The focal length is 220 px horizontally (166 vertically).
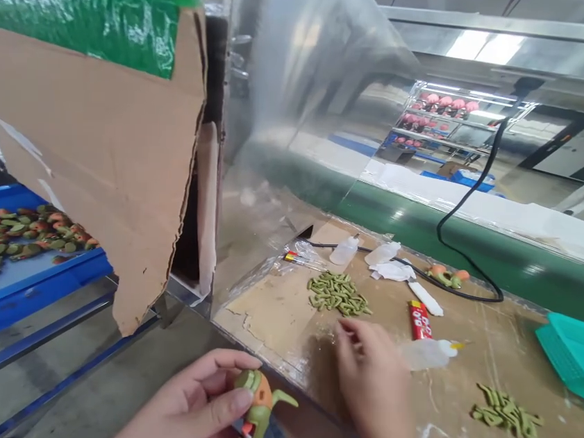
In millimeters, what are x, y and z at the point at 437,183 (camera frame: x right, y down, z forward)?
(658, -213, 1014)

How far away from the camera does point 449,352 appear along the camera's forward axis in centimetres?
27.3

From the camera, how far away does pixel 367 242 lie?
539mm

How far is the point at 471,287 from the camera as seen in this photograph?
0.502m

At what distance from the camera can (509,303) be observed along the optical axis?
49.5cm

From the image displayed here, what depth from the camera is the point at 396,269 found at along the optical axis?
0.463m

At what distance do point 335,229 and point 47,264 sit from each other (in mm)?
708

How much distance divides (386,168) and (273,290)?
3.196 feet

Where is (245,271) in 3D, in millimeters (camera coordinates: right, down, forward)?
(-59, 88, 280)

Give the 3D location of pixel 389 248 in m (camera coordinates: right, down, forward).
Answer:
(0.193, 0.077, 0.446)

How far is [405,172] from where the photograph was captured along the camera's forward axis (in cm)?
107.2

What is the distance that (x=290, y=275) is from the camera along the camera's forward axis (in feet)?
1.311

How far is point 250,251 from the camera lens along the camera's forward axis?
0.934 feet

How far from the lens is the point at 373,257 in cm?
46.7
